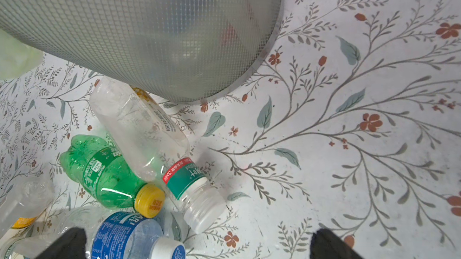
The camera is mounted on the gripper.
If you cut the photo in half but wanted to keep the blue-labelled bottle near (121, 253), which half would you keep, left or right?
=> left
Which of the green bottle near (103, 174) or the blue-labelled bottle near (121, 253) has the larger y coordinate if y increases downward in the image?
=> the blue-labelled bottle
Hit the blue-labelled bottle near (121, 253) sideways toward the nearest side edge of the frame. Which way is that, right or left?
=> left
Which half of the picture would contain the green bottle near (103, 174), right or left, after a flip that keeps the left and right edges where they are?
=> left
